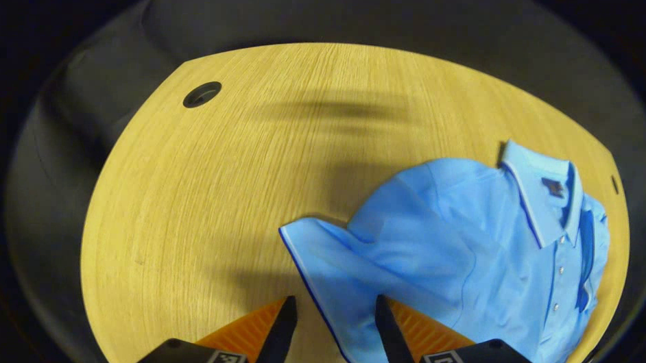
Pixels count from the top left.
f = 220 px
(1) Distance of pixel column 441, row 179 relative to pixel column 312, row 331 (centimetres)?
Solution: 14.7
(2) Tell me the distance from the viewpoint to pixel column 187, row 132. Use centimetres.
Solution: 18.4
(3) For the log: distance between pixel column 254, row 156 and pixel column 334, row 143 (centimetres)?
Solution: 6.2
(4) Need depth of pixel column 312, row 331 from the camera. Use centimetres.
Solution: 10.4
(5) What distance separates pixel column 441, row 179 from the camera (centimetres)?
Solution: 14.2
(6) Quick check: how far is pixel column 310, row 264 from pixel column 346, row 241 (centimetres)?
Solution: 2.8
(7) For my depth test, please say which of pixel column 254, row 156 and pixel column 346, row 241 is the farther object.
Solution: pixel column 254, row 156
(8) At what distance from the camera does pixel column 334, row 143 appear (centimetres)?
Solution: 16.5
